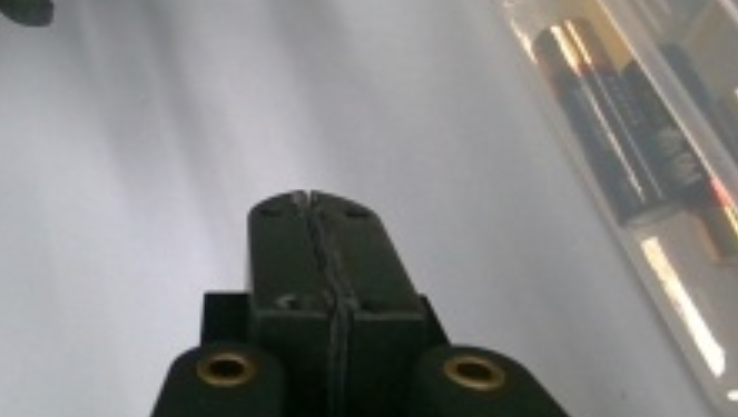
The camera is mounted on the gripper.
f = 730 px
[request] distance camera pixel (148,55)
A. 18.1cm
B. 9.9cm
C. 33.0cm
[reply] C
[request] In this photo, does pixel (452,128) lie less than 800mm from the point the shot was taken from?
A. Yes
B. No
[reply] A
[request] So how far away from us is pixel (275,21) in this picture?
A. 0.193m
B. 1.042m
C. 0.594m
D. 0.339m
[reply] D
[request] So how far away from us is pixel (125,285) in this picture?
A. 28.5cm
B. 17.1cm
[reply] A
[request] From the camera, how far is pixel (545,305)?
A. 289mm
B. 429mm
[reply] A
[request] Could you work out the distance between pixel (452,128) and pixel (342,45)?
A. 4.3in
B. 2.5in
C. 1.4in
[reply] B
